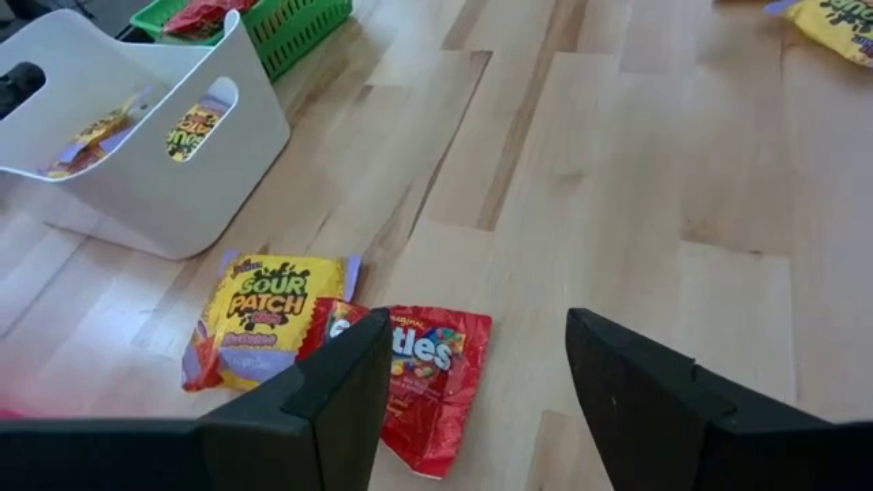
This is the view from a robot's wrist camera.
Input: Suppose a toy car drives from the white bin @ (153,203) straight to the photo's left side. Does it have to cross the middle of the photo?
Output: No
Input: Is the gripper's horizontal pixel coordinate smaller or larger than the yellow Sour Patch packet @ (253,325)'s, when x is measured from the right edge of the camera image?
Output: Smaller
